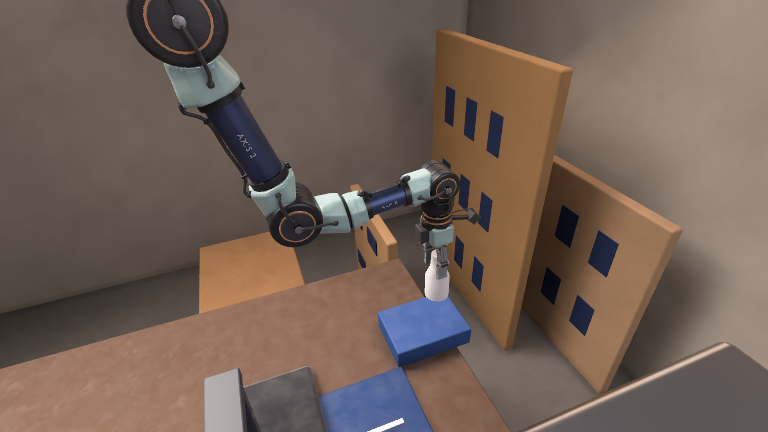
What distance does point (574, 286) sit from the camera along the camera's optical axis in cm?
176.1

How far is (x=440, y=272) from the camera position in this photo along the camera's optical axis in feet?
3.062

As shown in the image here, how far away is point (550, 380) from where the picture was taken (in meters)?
1.844

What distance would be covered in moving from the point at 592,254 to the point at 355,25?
1.665 m

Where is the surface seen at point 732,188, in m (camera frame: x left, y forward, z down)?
(-1.099, 1.264, -0.087)

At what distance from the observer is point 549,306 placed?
1963mm

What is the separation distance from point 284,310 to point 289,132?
1.389m

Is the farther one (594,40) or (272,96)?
(272,96)

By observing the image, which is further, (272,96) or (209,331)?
(272,96)

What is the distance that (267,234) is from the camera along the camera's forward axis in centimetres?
210.6

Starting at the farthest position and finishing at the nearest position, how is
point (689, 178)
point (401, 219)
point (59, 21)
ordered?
point (401, 219)
point (59, 21)
point (689, 178)

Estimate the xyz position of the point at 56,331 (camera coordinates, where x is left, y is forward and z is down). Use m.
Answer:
(1.796, 2.198, 0.633)

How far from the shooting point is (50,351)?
82.20 inches

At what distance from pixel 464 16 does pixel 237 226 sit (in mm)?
1907

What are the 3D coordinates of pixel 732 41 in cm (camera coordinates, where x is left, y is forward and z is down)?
(-102.1, 117.5, -51.1)

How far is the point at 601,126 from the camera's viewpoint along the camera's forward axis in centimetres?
167.5

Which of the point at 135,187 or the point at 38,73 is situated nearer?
the point at 38,73

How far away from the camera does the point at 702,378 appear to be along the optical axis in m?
0.293

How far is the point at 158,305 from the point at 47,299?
27.10 inches

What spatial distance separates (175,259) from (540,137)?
7.414ft

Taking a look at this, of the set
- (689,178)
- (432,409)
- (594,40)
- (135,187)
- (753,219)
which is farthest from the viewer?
(135,187)

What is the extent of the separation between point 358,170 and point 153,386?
6.039 feet

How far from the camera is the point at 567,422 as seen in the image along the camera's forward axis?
27.0cm
